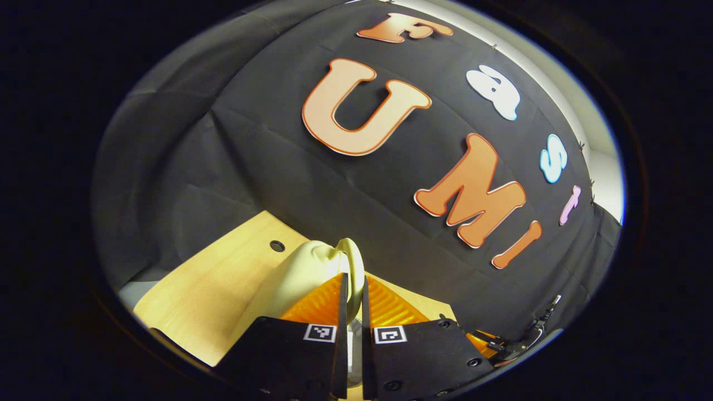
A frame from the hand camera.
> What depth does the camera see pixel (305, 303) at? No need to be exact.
The estimated depth of pixel (305, 303) from the camera is 9 cm.
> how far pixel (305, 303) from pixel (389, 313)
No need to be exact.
distance from pixel (305, 303) to pixel (389, 313) is roughly 5 cm
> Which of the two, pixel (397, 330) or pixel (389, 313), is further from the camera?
Seen from the camera, of pixel (397, 330) and pixel (389, 313) the further one is pixel (389, 313).
